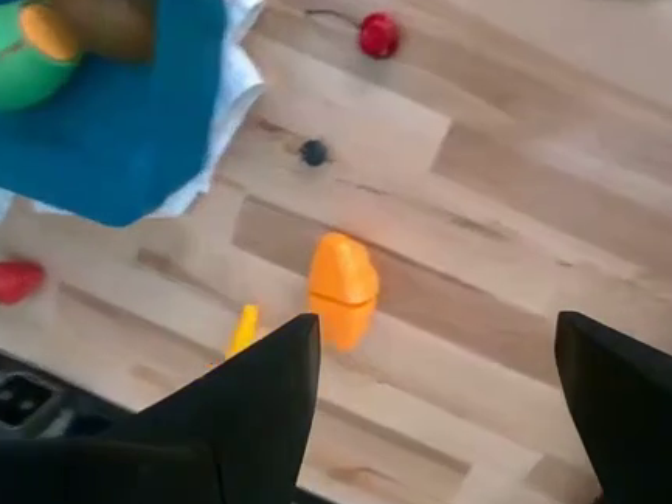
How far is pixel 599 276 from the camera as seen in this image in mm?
276

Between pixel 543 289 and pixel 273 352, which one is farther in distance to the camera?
pixel 543 289

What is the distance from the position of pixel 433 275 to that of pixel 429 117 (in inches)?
3.77

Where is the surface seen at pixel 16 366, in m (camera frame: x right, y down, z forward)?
(-0.259, 0.094, 0.442)

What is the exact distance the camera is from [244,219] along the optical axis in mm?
334

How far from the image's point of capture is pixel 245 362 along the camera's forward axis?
0.271ft

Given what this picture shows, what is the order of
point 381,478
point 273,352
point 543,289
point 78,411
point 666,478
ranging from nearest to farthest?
point 666,478
point 273,352
point 543,289
point 381,478
point 78,411

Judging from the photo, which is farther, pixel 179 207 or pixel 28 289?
pixel 28 289

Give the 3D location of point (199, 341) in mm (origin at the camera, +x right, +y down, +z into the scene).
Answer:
(-98, 65, 380)

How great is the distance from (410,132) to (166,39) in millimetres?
130

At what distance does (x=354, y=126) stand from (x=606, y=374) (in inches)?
9.11

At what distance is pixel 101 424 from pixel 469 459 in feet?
0.97

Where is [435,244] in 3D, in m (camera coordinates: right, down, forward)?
(0.061, -0.005, 0.300)

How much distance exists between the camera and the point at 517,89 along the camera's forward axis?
25.4 centimetres

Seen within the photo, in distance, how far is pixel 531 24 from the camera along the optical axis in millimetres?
241

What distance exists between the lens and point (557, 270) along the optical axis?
0.28m

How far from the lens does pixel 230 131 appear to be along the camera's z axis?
0.31m

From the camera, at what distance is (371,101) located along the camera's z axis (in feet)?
0.92

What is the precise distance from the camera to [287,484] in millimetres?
87

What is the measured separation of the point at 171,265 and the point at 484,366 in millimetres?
223

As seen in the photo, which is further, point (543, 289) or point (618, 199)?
point (543, 289)

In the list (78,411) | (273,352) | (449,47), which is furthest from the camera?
(78,411)

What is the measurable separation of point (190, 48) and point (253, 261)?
0.15 meters
